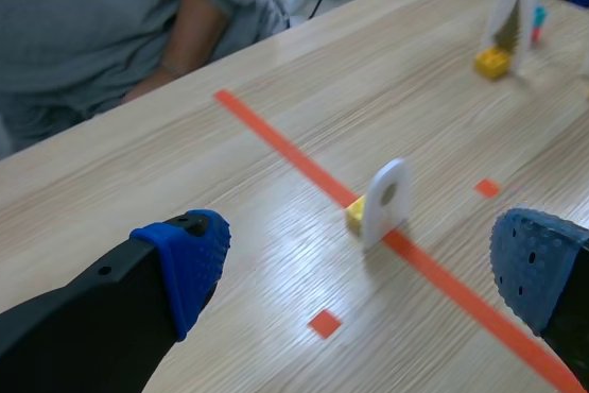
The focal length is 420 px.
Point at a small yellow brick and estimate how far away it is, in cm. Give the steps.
Position in the image: (491, 64)
Edges: (475, 63), (509, 63)
Size in the image = 509 - 475 = 34 px
Real size ~ 4.3 cm
Distance = focal length * real size / size in the image = 420 * 4.3 / 34 = 53.1 cm
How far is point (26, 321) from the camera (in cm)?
6.4
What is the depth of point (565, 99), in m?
0.510
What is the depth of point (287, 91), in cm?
53.4
